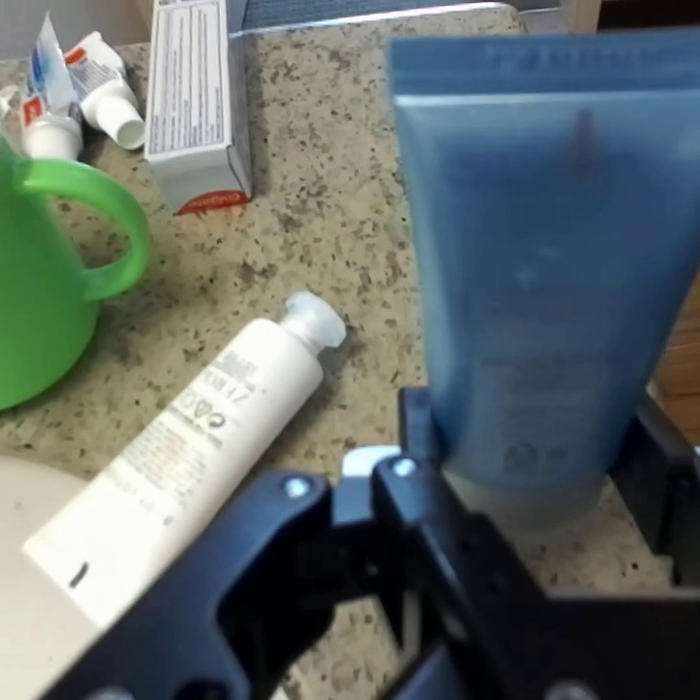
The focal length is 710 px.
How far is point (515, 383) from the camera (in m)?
0.133
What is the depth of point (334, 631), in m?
0.198
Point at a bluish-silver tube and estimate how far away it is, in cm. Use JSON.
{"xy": [576, 137], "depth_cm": 9.2}
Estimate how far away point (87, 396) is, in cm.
24.8
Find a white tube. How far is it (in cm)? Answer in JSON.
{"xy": [114, 538], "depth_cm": 19.8}
